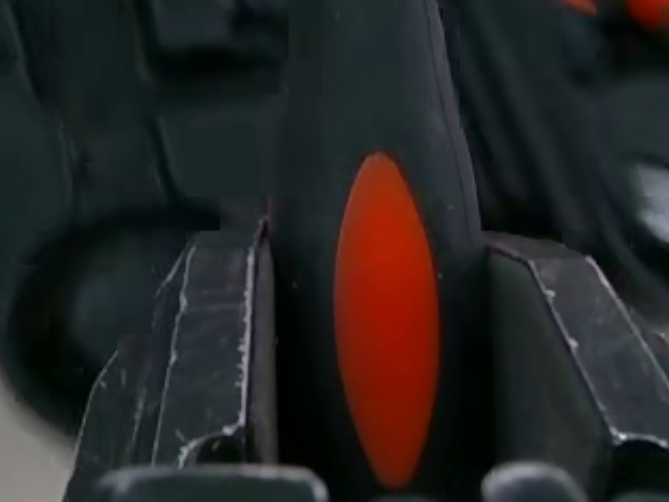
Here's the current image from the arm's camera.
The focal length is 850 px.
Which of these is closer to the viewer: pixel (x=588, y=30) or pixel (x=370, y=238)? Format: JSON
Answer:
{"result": "pixel (x=370, y=238)"}
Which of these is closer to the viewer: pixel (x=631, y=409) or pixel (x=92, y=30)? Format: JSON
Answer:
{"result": "pixel (x=631, y=409)"}
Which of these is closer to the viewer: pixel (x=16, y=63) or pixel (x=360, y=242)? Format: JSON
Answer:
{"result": "pixel (x=360, y=242)"}
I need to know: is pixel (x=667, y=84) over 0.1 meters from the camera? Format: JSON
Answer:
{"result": true}
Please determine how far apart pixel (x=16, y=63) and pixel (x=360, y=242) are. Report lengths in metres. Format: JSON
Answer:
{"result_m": 0.141}
